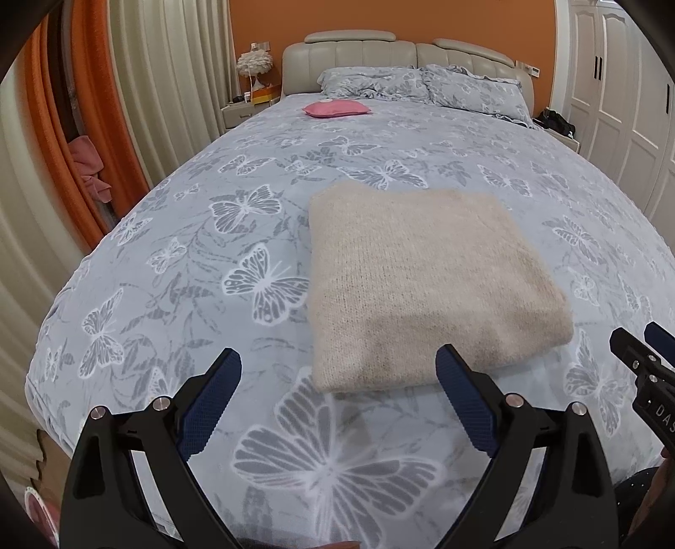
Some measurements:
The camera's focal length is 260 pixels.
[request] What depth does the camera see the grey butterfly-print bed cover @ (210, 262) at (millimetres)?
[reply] 308
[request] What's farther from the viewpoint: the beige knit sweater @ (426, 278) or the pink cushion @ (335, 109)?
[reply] pink cushion
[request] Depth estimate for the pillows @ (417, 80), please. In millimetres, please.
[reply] 1108
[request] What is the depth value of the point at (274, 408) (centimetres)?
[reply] 18.6
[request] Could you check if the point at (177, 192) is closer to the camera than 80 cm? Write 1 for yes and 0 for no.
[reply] 1
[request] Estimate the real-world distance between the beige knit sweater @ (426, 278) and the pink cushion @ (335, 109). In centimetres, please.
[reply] 89.8
